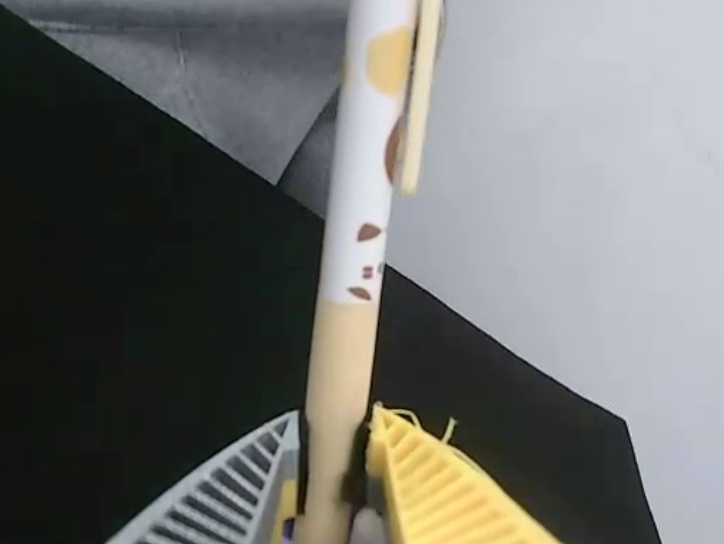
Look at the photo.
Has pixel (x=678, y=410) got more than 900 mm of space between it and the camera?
no
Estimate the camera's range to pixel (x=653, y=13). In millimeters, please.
946 mm
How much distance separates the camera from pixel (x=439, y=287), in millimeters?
1039 mm
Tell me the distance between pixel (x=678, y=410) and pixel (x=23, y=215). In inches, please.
26.7 in
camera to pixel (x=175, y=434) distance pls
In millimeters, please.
308 mm
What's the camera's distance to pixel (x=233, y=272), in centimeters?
39.6 cm
